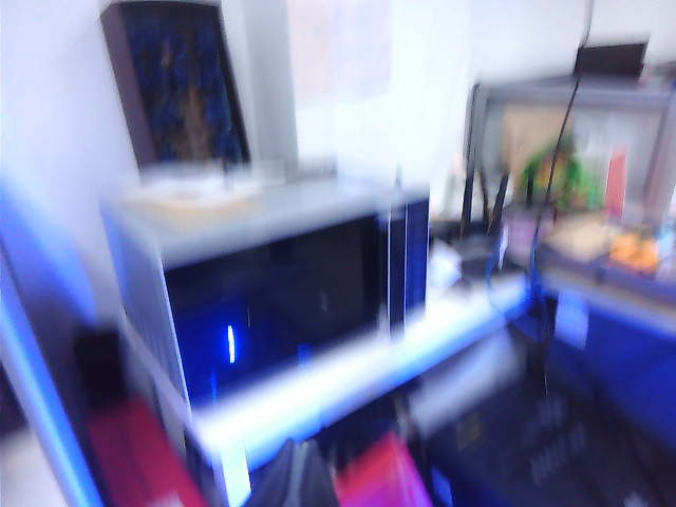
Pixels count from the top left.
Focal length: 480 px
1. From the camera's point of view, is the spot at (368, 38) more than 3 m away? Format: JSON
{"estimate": false}
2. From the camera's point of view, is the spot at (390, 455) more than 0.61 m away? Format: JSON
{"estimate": true}
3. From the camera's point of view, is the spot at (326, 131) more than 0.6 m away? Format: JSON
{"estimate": true}
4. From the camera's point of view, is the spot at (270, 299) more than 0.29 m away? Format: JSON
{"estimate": true}
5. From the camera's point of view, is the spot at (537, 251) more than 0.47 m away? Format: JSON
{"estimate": true}
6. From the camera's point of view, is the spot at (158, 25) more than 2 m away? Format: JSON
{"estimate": false}
